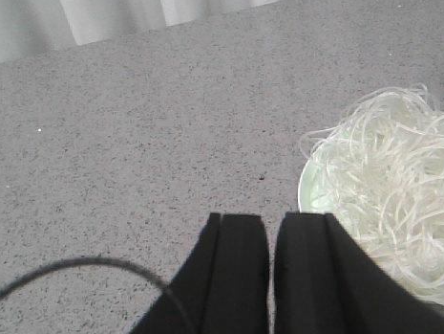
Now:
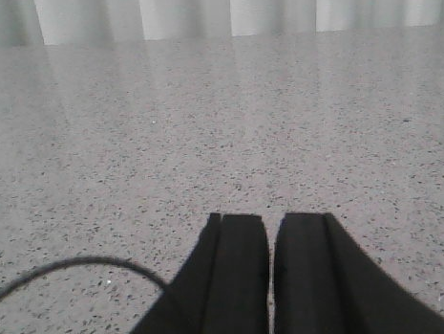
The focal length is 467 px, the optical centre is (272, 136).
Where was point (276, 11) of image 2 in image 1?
[119, 7]
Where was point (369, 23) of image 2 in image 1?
[218, 3]
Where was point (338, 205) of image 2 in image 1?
hidden
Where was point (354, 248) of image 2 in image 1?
on the gripper
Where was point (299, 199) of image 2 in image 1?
hidden
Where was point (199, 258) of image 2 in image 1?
on the gripper
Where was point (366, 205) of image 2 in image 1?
hidden
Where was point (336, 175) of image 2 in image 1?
hidden
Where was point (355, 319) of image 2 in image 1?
on the gripper
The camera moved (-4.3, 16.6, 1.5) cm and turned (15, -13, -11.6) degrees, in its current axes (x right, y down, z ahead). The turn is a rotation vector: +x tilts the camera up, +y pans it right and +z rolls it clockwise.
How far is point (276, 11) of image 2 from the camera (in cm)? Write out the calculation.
Same point in image 1: (119, 7)
Lens distortion: small
Corrected for the turn = (119, 7) rotated by (-15, 13, 11.6) degrees = (248, 119)
Shift in y = 119 − 11 = 108 px
Pixels from centre = 119 − 136 = -17 px
Depth = (focal length × move down − pixels from centre × move ahead) ÷ shift = (467 × 16.6 − (-17) × 1.5) ÷ 108 = (7752.2 − (-25.5)) ÷ 108 = 7777.7 ÷ 108 = 72.0 cm
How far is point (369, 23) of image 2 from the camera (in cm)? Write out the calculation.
Same point in image 1: (218, 3)
Lens distortion: small
Corrected for the turn = (218, 3) rotated by (-15, 13, 11.6) degrees = (339, 131)
Shift in y = 131 − 23 = 108 px
Pixels from centre = 131 − 136 = -5 px
Depth = (focal length × move down − pixels from centre × move ahead) ÷ shift = (467 × 16.6 − (-5) × 1.5) ÷ 108 = (7752.2 − (-7.5)) ÷ 108 = 7759.7 ÷ 108 = 71.8 cm
